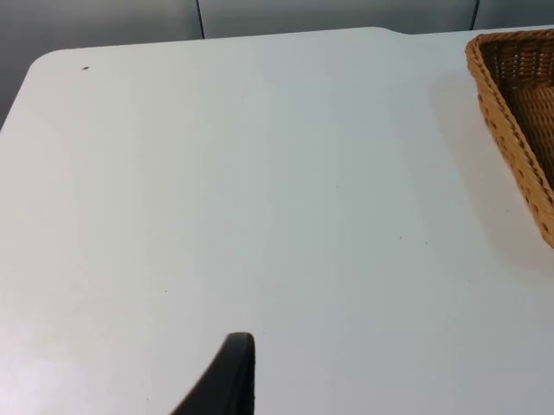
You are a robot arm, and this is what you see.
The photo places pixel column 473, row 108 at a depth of 63 cm.
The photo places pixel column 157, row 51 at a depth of 75 cm.
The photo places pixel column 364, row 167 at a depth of 57 cm.
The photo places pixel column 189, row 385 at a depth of 41 cm.
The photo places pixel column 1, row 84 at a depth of 88 cm.
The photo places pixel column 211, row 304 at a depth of 46 cm.
